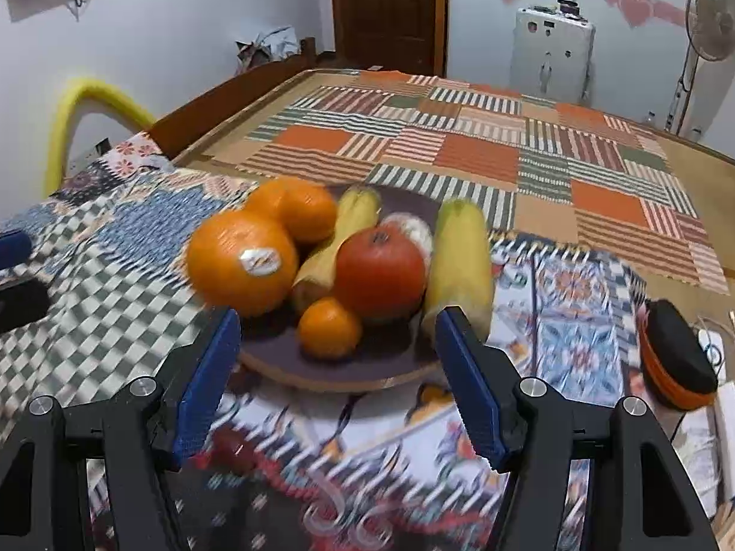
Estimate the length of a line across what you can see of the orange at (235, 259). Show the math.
True span ≈ 6.4 cm
Edge pixels: (189, 242), (292, 281)
Span in pixels = √((292 - 189)² + (281 - 242)²) = 110 px
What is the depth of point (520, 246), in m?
0.28
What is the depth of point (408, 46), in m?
2.48
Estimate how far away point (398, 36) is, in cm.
247.7
